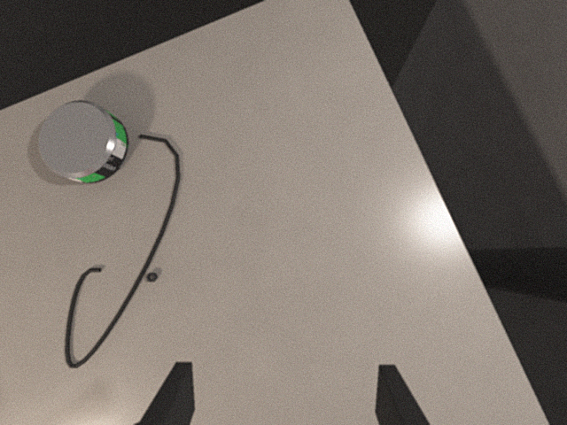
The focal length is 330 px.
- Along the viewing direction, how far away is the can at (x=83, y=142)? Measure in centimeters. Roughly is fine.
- 34 cm.
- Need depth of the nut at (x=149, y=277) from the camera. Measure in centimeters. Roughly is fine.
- 36 cm.
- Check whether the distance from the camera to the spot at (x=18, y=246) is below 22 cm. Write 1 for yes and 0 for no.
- 0
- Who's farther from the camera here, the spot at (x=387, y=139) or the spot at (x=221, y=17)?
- The spot at (x=221, y=17).
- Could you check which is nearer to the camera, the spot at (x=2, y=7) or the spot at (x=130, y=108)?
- The spot at (x=130, y=108).
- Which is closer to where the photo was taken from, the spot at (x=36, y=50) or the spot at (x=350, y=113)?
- The spot at (x=350, y=113).
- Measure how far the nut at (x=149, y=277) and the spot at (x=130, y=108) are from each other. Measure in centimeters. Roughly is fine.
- 19 cm.
